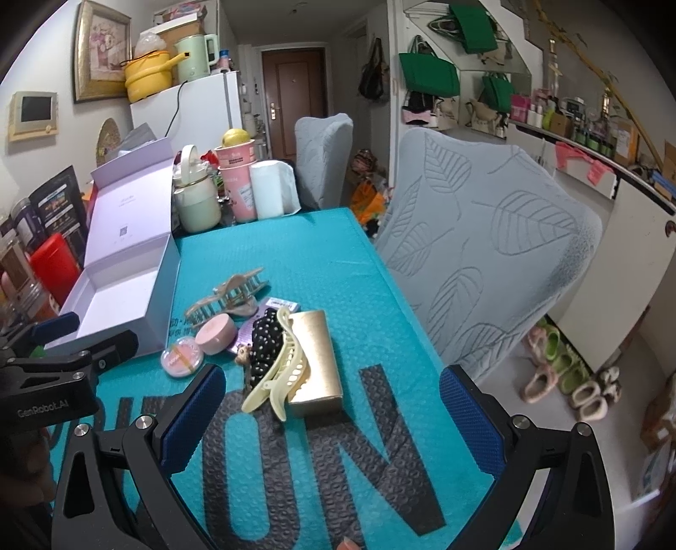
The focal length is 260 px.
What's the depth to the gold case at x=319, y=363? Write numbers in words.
twenty-two centimetres
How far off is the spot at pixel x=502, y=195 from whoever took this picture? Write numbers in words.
twenty-eight centimetres
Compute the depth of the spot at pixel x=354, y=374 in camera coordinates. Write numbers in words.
twenty-five centimetres
